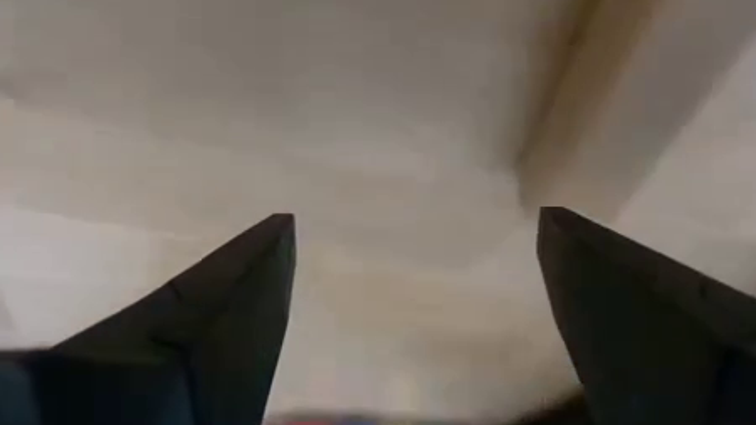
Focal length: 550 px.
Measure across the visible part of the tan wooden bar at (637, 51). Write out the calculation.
Actual size ≈ 3.0 cm
Edges: (582, 17), (707, 95)
Size in pixels = √((707 − 582)² + (95 − 17)²) = 147 px
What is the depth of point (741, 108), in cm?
12.6
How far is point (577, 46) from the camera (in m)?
0.11
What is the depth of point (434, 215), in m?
0.16
